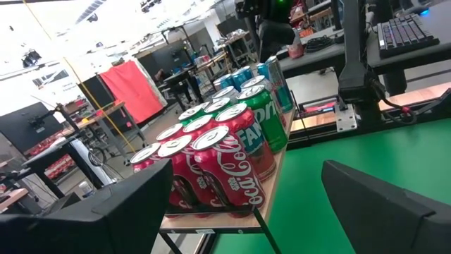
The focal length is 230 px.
Query: Suppose a toss meant for the green can at (254, 95) hit the silver lid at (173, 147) instead. Did it go wide to the right or left of the target, as seen by the camera?
Result: left
Query: Is it wrong to say that the green can at (254, 95) sits left of the silver lid from the camera's point of view?
Result: yes
